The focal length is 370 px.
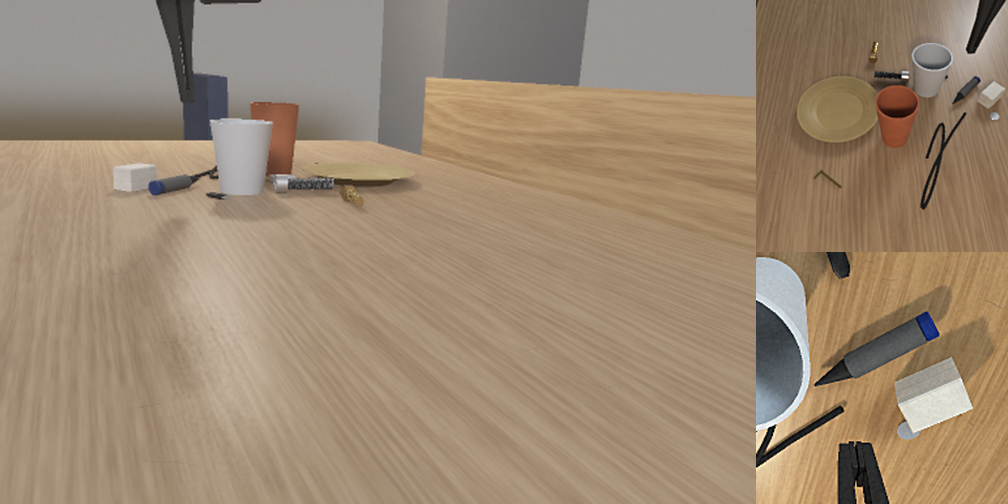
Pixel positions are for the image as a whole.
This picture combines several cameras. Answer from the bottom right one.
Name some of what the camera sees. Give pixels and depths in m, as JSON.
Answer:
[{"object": "block", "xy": [932, 396], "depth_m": 0.242}, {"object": "coin", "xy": [905, 431], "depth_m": 0.293}, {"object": "marker", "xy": [883, 349], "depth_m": 0.235}]

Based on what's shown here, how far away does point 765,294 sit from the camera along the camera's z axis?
0.463ft

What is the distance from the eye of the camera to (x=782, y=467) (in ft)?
1.019

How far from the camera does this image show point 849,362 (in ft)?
0.789

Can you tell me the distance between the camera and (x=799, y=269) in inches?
8.65

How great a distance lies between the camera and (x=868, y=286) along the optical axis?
0.754ft
